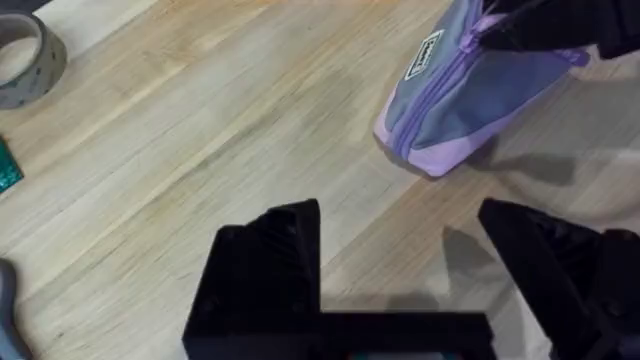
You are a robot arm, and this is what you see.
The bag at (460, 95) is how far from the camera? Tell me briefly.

The bag at (460, 95) sits 23.4 cm from the camera.

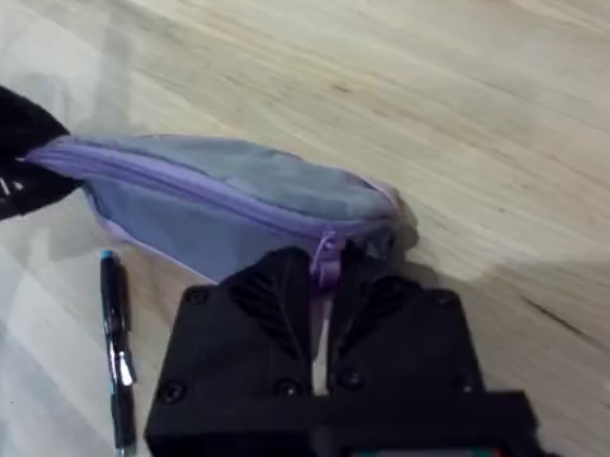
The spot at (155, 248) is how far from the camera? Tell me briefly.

The spot at (155, 248) sits 27.7 cm from the camera.

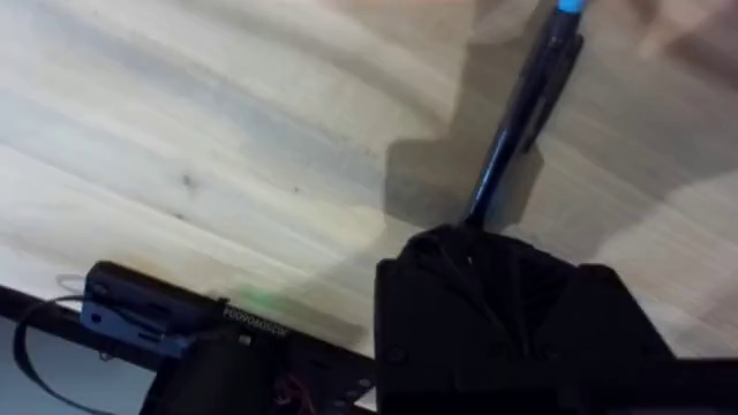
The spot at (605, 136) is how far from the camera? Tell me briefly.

The spot at (605, 136) sits 17.2 cm from the camera.

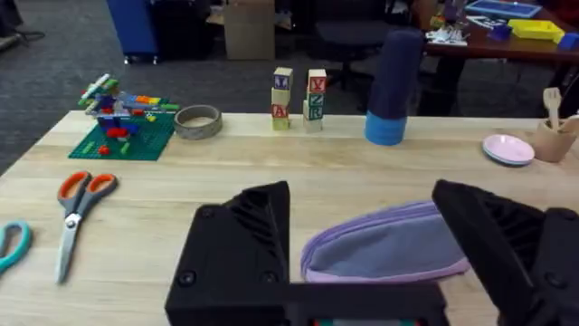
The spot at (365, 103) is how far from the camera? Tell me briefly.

The spot at (365, 103) sits 244.2 cm from the camera.

